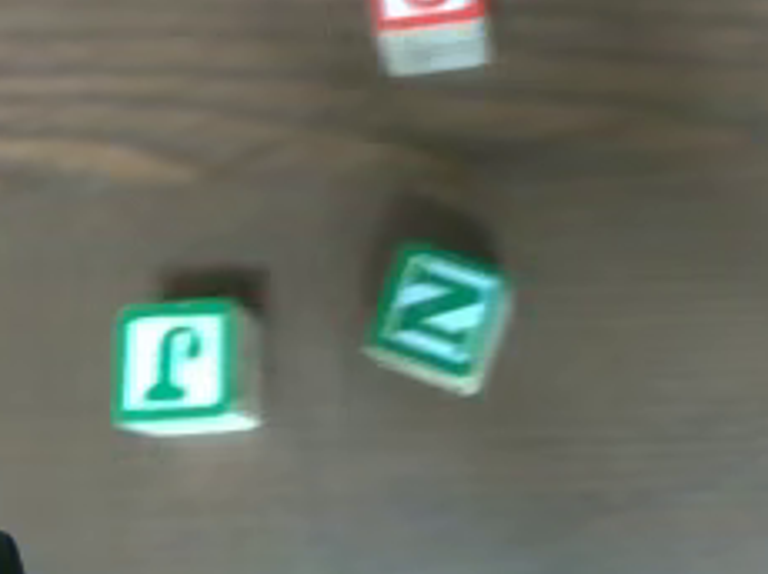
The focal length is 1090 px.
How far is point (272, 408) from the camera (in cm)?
29.9
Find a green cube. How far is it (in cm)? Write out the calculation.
Location: (439, 328)
Edges: (420, 380), (460, 259)
Size in the image = sqrt((460 - 420)^2 + (380 - 259)^2) = 127 px
Real size ≈ 3.2 cm
Depth = focal length * real size / size in the image = 1090 * 3.2 / 127 = 27.5 cm
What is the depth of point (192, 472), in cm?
29.4
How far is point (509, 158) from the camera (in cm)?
32.0
